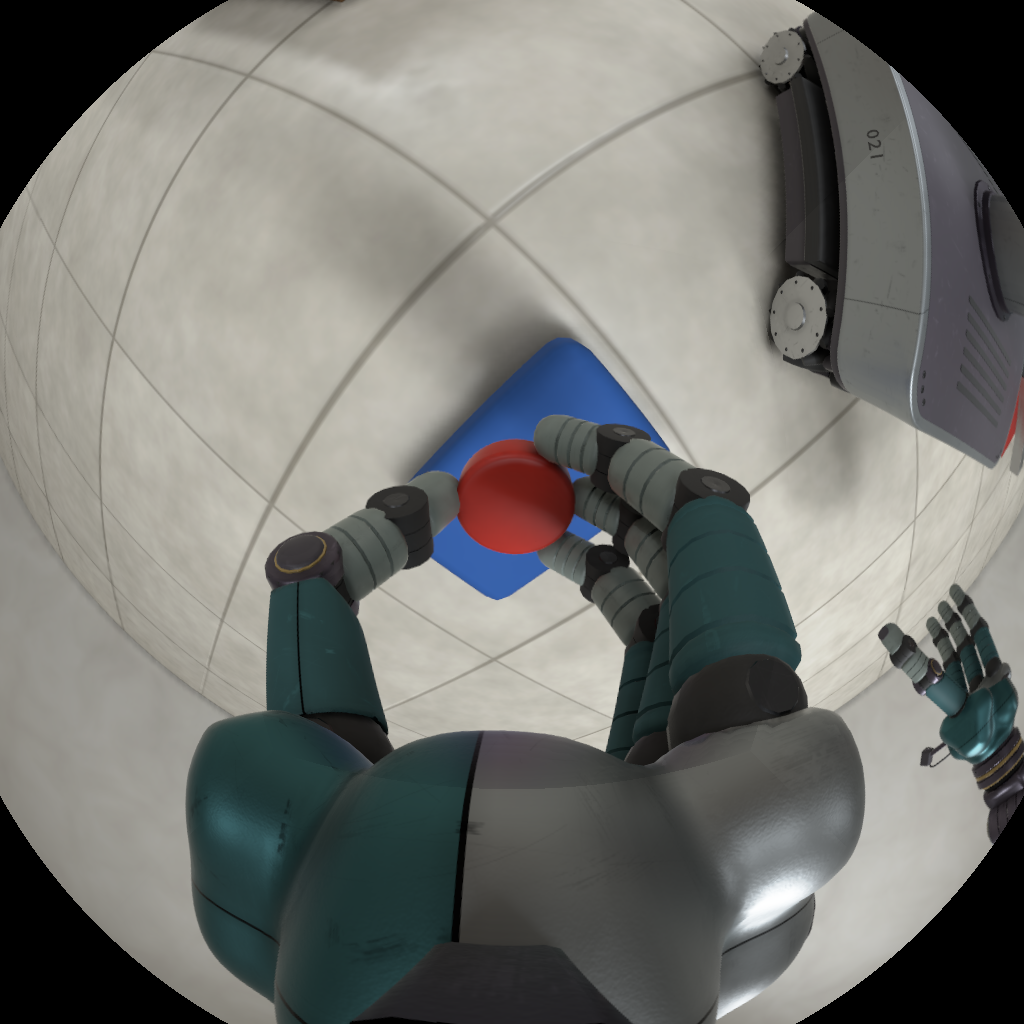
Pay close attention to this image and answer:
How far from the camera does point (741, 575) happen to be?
0.07 m

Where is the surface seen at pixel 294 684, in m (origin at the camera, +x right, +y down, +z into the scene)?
(-0.059, 0.047, 0.076)

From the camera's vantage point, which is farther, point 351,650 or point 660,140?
point 660,140

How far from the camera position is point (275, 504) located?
0.56 metres

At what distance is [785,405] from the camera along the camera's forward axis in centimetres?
44.8

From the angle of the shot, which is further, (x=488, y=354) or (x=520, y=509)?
(x=488, y=354)

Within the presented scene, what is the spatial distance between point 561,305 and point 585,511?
33.8 cm

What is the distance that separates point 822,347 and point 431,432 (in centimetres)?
55.6

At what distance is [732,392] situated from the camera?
447mm

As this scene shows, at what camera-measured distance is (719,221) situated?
0.31m

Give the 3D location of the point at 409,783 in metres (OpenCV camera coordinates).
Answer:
(-0.012, 0.031, 0.031)

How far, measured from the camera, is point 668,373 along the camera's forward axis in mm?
440

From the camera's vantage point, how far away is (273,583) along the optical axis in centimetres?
11.1

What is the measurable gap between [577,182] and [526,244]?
0.12 metres

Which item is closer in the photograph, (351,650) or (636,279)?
(351,650)

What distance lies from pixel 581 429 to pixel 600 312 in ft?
1.11

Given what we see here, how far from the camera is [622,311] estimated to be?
1.305ft

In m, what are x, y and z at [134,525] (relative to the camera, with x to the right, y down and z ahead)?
(-1.110, 0.040, 0.608)

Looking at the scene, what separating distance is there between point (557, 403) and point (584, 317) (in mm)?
157

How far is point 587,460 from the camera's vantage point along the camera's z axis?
0.516ft

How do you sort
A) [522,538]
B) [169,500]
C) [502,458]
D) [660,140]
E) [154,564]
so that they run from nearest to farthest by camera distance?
[502,458]
[522,538]
[660,140]
[169,500]
[154,564]

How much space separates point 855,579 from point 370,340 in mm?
1321

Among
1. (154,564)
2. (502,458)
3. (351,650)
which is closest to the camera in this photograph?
(351,650)
